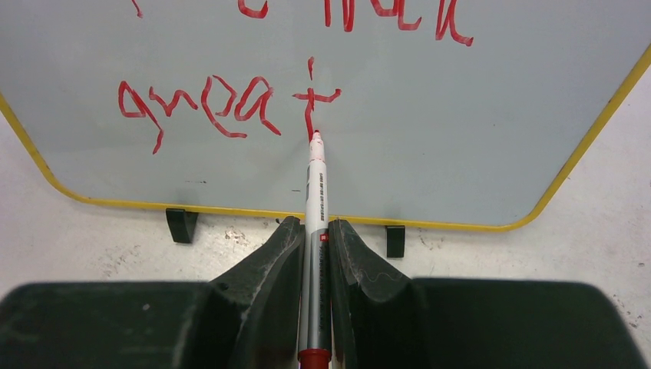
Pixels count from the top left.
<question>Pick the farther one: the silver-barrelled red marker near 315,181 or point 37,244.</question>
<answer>point 37,244</answer>
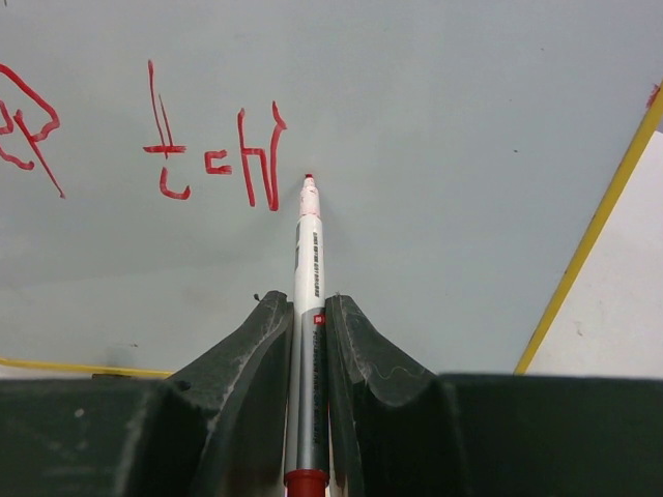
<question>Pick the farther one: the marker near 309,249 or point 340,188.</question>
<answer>point 340,188</answer>
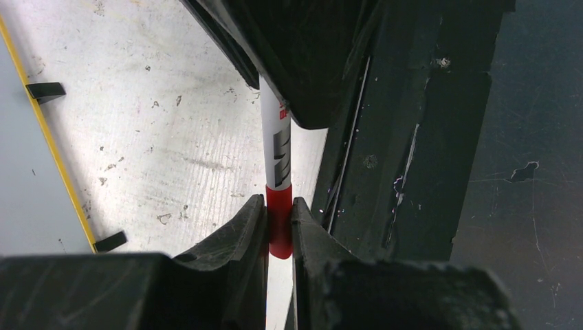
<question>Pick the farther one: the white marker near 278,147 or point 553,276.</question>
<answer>point 553,276</answer>
